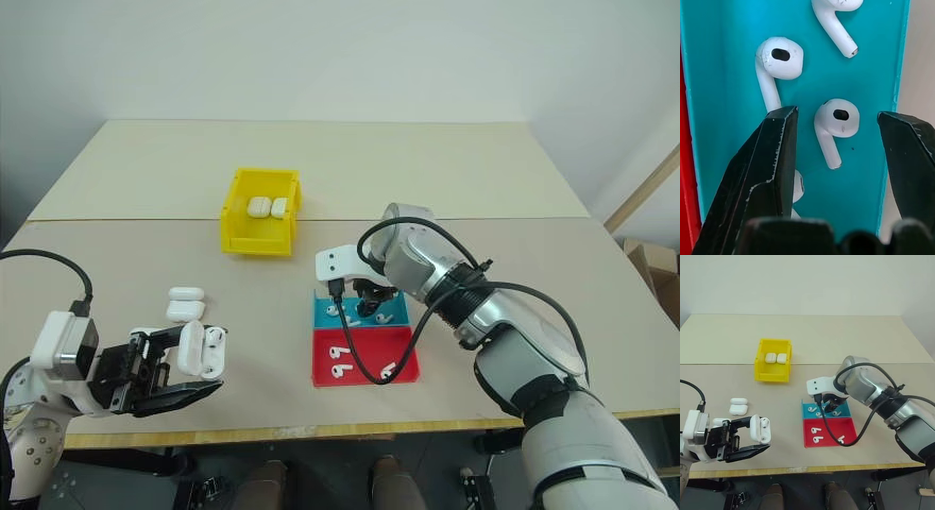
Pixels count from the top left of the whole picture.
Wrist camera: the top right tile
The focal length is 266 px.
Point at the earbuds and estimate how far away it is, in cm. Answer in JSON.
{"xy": [836, 123], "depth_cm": 10.3}
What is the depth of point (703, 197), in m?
0.083
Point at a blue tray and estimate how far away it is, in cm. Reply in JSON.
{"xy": [730, 22], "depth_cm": 9.8}
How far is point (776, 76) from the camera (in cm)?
9.6
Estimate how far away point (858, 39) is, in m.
0.102
